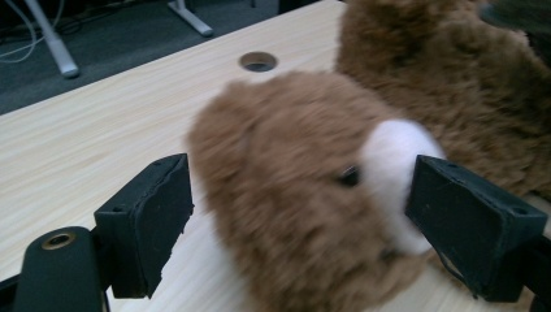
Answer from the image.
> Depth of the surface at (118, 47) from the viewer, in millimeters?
1561mm.
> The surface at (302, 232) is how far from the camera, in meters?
0.122m.
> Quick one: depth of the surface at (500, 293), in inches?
2.6in.
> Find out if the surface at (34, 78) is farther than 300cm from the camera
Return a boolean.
False
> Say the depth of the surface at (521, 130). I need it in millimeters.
189mm.
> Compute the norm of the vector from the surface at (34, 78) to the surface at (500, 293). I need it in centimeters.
180.1cm.
